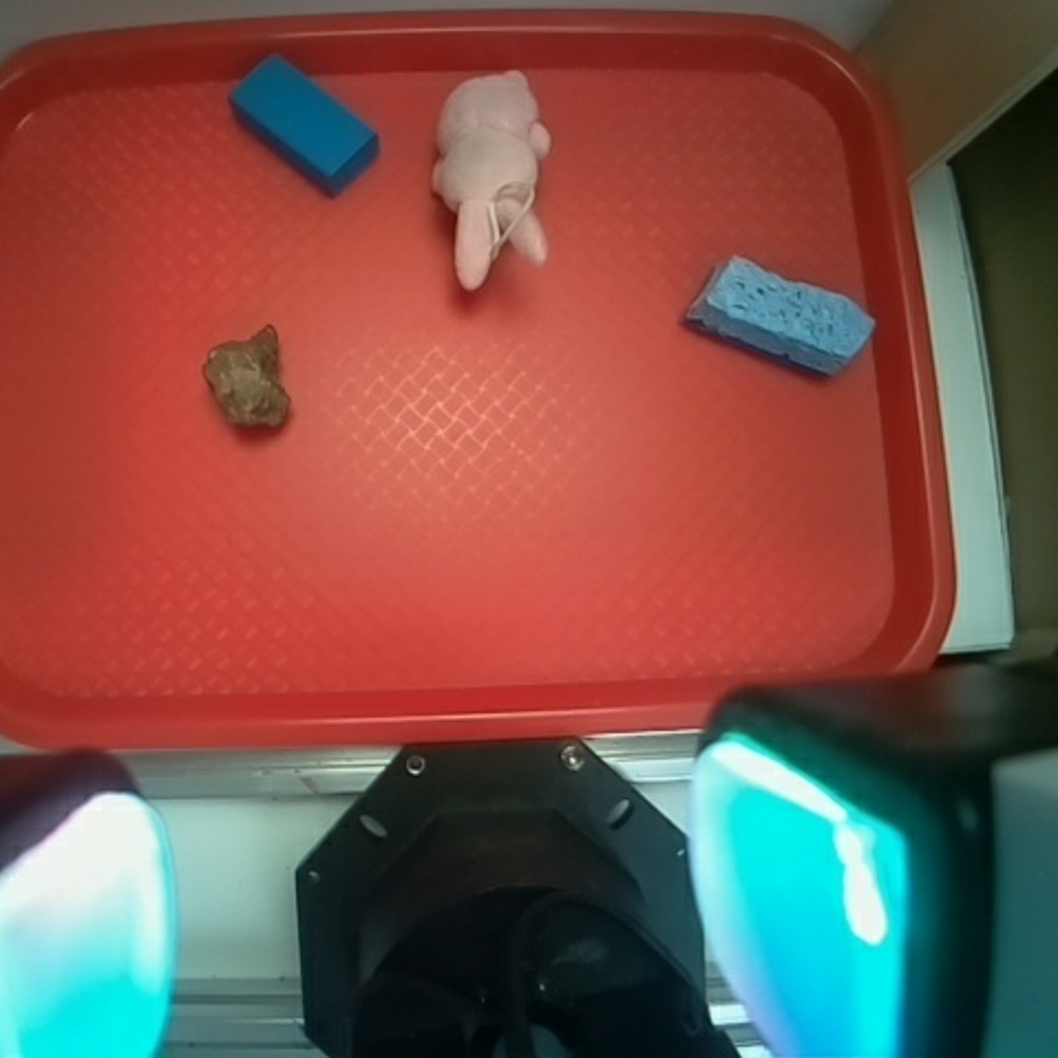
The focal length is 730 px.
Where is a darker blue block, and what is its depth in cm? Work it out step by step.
Location: (301, 122)
Edge pixels: (246, 76), (362, 171)
Span in pixels = sqrt((362 - 246)^2 + (171 - 76)^2) = 150 px
Actual span ≈ 6.6 cm
Depth = focal length * actual span / span in pixels = 730 * 6.6 / 150 = 32.1 cm
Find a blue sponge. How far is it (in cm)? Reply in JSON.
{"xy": [780, 314], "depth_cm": 29.4}
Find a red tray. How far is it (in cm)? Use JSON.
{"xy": [429, 683], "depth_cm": 29.9}
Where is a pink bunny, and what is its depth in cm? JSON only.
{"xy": [489, 168], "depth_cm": 28.6}
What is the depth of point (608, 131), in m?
0.320
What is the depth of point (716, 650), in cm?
30.5
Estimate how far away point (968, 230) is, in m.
0.320
